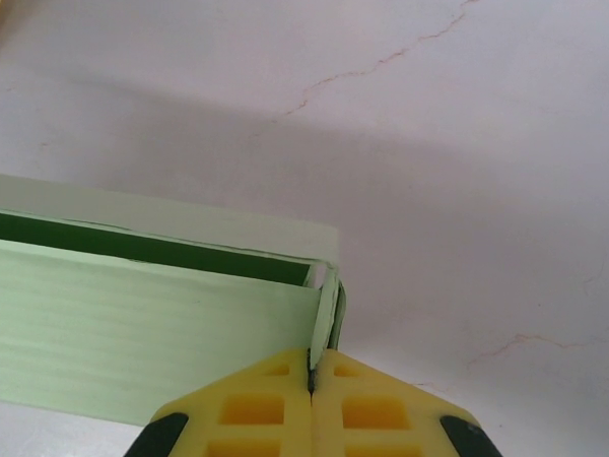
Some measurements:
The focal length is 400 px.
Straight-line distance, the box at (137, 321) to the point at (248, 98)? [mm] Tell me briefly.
It comes to 151 mm.
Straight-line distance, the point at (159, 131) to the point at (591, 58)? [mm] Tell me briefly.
It comes to 248 mm.
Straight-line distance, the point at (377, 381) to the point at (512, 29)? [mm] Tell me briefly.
It comes to 239 mm.
